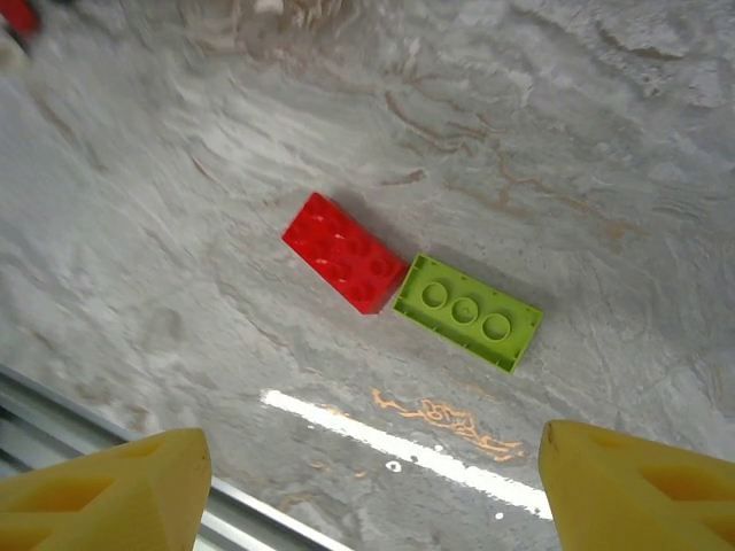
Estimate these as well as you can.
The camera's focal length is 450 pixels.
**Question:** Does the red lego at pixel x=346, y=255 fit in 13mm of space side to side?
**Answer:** No

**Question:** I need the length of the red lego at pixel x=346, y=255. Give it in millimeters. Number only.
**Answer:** 64

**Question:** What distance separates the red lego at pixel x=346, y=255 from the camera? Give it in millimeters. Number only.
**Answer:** 225

